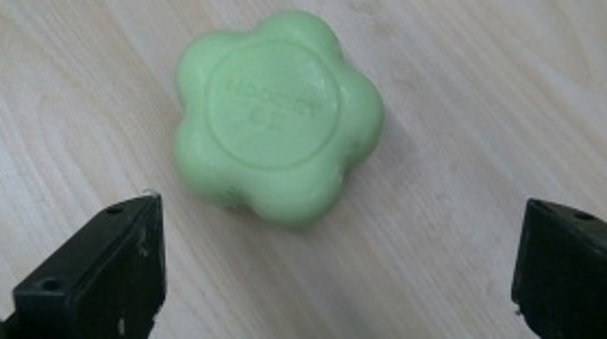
> I'm about to grab the green flower-shaped soap bar at (x=281, y=122). How wide is it?
[A] 15.2 cm [B] 9.3 cm [C] 24.9 cm [D] 5.6 cm
D
> Please report the distance between the lens and the green flower-shaped soap bar at (x=281, y=122).
[A] 6.9 cm [B] 13.2 cm
B
